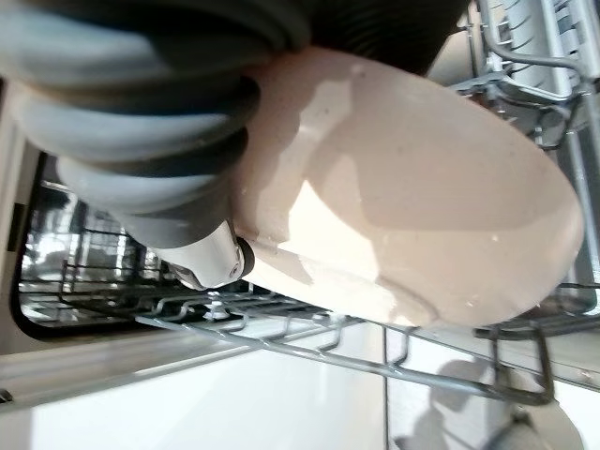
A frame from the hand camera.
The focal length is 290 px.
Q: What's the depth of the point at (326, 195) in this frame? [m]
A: Its depth is about 0.101 metres.
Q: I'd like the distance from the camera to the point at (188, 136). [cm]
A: Its depth is about 6.0 centimetres.
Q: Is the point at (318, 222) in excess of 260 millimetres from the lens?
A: no
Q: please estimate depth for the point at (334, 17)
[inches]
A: 3.5 inches, roughly.
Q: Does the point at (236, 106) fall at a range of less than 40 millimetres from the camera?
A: no
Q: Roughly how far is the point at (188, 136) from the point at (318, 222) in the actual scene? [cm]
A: Straight line: 6.4 centimetres.
